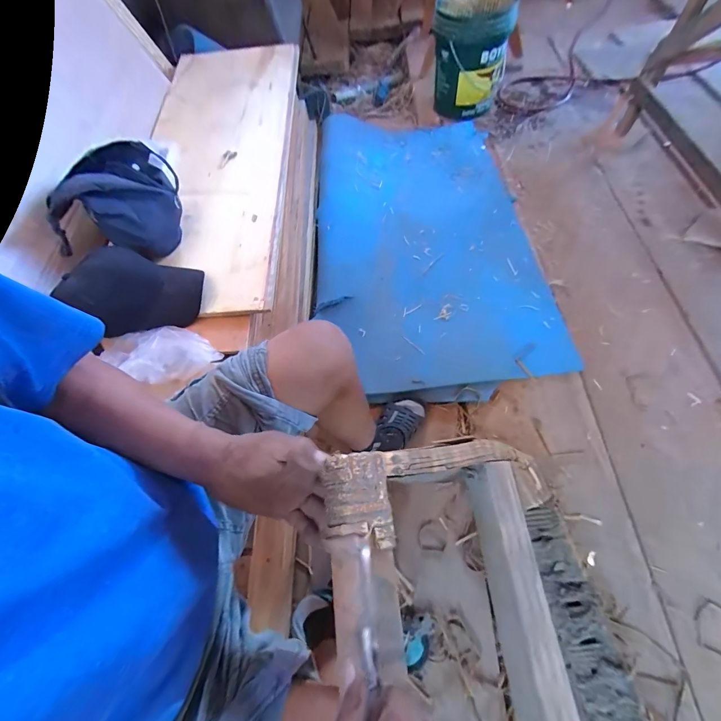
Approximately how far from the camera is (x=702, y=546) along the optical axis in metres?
0.688

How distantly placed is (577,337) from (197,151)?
3.875 ft

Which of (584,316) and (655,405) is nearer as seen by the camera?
(655,405)

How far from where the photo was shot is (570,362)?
0.890 m

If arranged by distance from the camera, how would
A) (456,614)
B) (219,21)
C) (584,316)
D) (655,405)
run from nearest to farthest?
(456,614), (655,405), (584,316), (219,21)

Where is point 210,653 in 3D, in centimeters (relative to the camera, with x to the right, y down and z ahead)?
(-14.6, 28.5, 32.2)

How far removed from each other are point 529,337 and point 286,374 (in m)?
0.764

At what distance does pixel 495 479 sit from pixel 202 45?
1700 millimetres

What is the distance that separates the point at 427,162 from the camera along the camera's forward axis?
4.468 feet

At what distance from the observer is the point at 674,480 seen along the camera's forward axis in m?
0.746

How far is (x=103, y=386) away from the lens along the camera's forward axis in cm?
33.1

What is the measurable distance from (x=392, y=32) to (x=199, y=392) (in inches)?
96.47

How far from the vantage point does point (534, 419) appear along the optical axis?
32.86 inches

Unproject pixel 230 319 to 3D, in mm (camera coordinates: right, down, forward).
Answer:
(-257, -82, 656)

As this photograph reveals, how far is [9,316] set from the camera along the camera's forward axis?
10.16 inches

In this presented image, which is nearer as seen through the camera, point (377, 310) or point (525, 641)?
point (525, 641)

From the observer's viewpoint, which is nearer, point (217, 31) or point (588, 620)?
point (588, 620)

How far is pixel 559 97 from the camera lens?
155.1 cm

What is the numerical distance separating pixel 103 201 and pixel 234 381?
484 millimetres

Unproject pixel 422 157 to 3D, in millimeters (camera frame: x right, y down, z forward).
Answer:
(257, -838, 1365)

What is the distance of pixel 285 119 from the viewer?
94.1 cm

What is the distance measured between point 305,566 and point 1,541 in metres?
0.682

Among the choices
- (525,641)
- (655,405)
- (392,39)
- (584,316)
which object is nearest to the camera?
(525,641)
